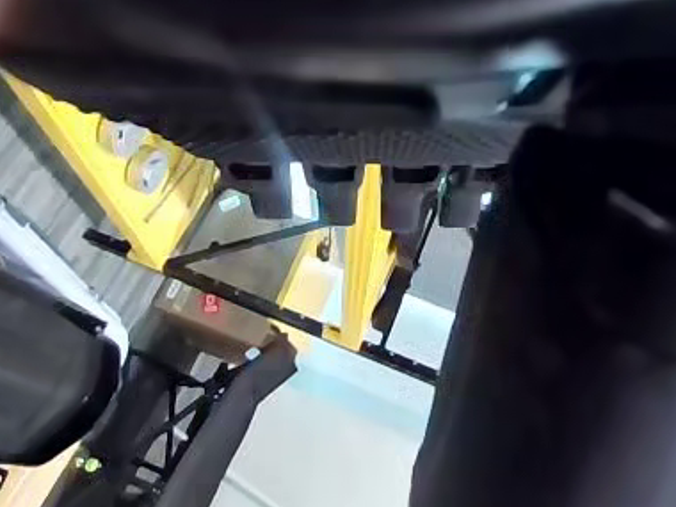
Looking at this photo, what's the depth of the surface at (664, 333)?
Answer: 40 millimeters
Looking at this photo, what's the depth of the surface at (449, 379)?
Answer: 58 millimeters
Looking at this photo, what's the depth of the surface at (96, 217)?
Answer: 1498 millimeters
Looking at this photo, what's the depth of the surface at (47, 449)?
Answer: 537 millimeters
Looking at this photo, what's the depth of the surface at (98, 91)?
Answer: 58 millimeters
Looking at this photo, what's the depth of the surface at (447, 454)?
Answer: 56 millimeters
